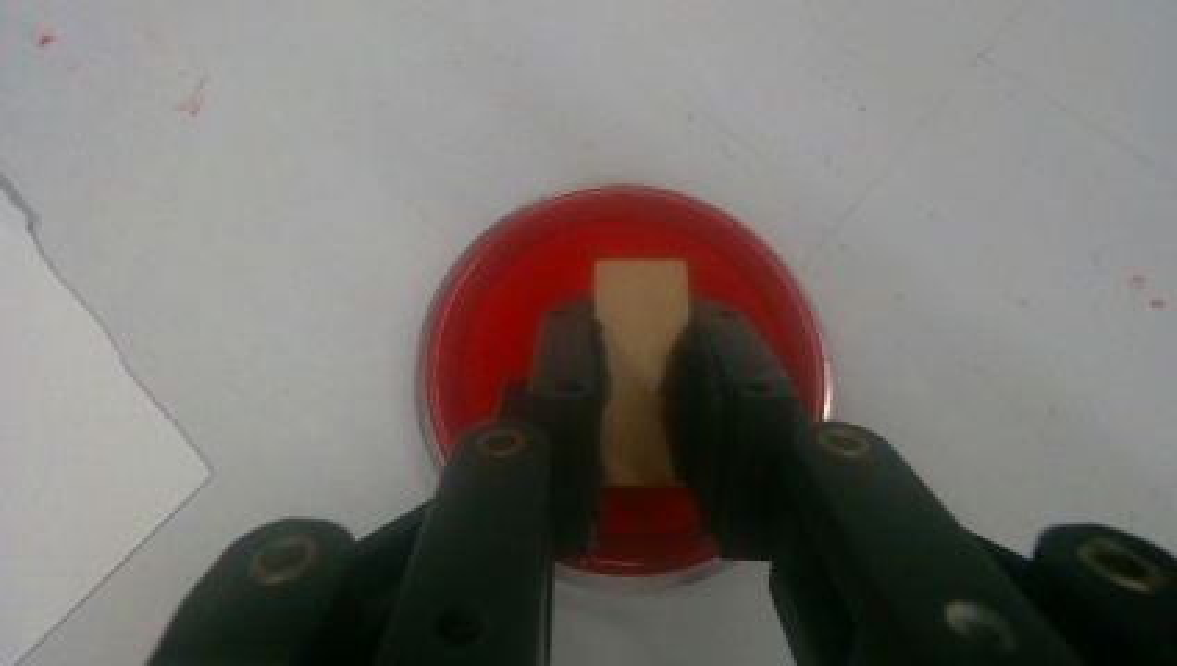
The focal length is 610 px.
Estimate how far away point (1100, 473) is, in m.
0.126
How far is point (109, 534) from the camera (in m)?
0.116
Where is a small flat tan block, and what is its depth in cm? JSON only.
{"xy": [639, 364], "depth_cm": 9.3}
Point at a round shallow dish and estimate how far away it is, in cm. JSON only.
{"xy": [487, 320], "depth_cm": 11.8}
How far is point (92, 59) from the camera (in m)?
0.150
